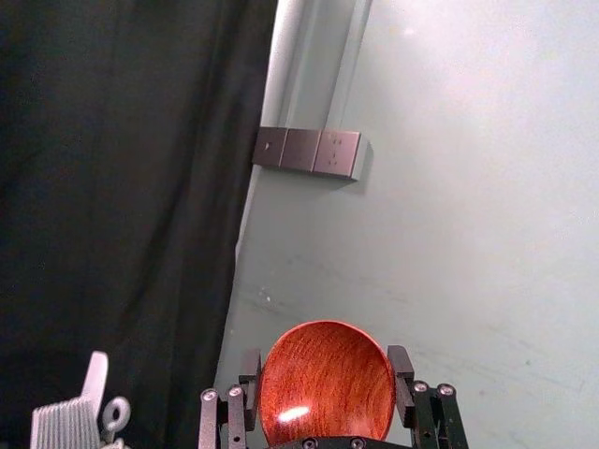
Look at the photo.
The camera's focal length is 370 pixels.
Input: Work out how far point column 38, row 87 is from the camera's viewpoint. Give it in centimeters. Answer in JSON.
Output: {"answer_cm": 61.4}
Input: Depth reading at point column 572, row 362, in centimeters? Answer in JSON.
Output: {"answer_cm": 50.8}
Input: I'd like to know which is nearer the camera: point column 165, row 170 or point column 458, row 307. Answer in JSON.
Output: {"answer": "point column 458, row 307"}
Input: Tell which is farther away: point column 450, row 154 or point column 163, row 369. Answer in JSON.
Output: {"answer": "point column 163, row 369"}
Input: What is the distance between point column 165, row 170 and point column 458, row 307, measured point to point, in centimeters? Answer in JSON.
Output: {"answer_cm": 62.3}
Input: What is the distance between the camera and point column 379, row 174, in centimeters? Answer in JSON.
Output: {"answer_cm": 70.0}
